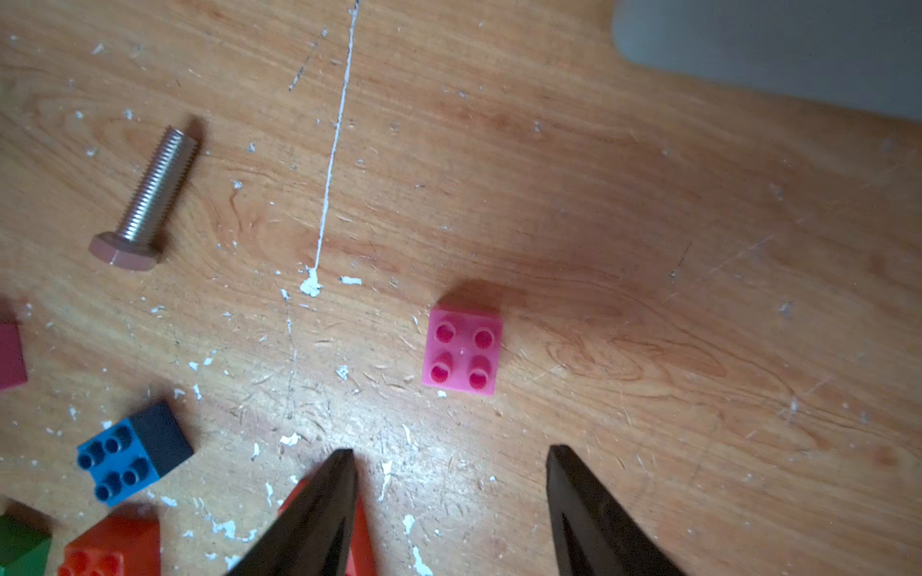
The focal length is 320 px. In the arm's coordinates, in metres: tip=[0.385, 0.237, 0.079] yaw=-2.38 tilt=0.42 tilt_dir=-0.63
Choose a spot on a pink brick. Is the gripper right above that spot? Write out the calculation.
Pink brick: at (466, 334)
Where the gripper would land: (463, 384)
Error right in the picture: about 0.001 m
Error up in the picture: about 0.028 m
Picture right, in the arm's axes = (cos(yaw), sin(yaw)) = (cos(-2.38), sin(-2.38)) = (-0.724, -0.690)
Picture up, in the arm's axes = (-sin(yaw), cos(yaw)) = (0.690, -0.724)
Move = error right * picture right + error up * picture up = 0.001 * (-0.724, -0.690) + 0.028 * (0.690, -0.724) = (0.019, -0.021) m
Target = tip + move = (0.385, 0.237) + (0.019, -0.021) = (0.404, 0.216) m
Length of the move = sqrt(0.019^2 + (-0.021)^2) = 0.028 m
Lined up (within 0.02 m)? 0.028 >= 0.02, so no
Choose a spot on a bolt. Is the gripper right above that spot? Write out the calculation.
Bolt: at (126, 248)
Where the gripper would land: (463, 384)
Error right in the picture: about -0.155 m
Error up in the picture: about 0.061 m
Picture right, in the arm's axes = (cos(yaw), sin(yaw)) = (cos(-2.38), sin(-2.38)) = (-0.724, -0.690)
Picture up, in the arm's axes = (-sin(yaw), cos(yaw)) = (0.690, -0.724)
Move = error right * picture right + error up * picture up = -0.155 * (-0.724, -0.690) + 0.061 * (0.690, -0.724) = (0.154, 0.063) m
Target = tip + move = (0.385, 0.237) + (0.154, 0.063) = (0.539, 0.300) m
Length of the move = sqrt(0.154^2 + 0.063^2) = 0.166 m
Lined up (within 0.02 m)? 0.166 >= 0.02, so no
